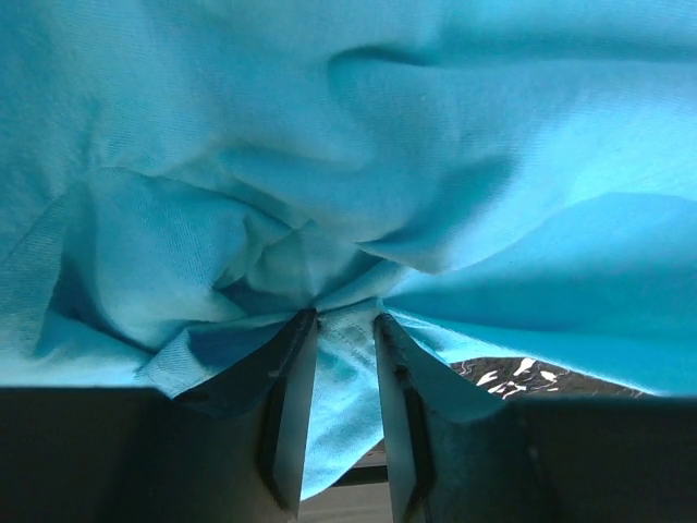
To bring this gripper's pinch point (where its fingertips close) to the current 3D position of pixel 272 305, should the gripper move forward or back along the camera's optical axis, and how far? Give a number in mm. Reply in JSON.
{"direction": "back", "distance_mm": 19}

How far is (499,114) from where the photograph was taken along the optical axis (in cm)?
8.6

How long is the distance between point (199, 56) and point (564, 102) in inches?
2.91

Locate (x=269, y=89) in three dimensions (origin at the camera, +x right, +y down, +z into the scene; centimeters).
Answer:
(-1.7, -3.7, 8.8)

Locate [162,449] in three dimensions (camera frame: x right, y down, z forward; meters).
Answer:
(-0.017, 0.016, 0.037)

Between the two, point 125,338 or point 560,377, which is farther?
point 560,377

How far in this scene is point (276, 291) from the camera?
0.417 feet

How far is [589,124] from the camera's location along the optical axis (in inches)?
3.49

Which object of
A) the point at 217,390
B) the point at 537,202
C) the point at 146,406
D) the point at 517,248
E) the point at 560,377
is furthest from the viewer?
the point at 560,377

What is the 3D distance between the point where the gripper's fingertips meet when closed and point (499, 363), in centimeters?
8.8

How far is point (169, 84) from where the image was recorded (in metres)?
0.085

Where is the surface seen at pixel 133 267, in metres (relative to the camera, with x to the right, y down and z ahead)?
(-0.052, 0.000, 0.102)

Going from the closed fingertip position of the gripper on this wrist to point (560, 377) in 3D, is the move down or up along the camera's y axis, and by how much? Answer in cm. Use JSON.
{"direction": "down", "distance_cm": 3.7}

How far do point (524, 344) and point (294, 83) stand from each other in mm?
116

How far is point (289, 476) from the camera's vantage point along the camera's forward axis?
3.47 inches

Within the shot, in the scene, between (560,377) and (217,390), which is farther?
(560,377)

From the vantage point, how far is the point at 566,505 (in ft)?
0.094

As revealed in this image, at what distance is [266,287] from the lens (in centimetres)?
12.5

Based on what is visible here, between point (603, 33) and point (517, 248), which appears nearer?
point (603, 33)

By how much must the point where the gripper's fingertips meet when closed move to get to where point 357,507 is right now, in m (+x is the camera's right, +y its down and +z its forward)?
(0.007, 0.154, 0.154)

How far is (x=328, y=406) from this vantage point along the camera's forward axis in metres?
0.156

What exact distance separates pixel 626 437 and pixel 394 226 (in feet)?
0.234

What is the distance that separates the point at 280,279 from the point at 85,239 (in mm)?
50

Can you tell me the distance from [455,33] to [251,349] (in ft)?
0.321

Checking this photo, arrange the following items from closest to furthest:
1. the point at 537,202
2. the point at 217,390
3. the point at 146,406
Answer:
the point at 146,406
the point at 217,390
the point at 537,202

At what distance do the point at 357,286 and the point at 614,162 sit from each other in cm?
7.4

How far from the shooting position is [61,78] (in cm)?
7.9
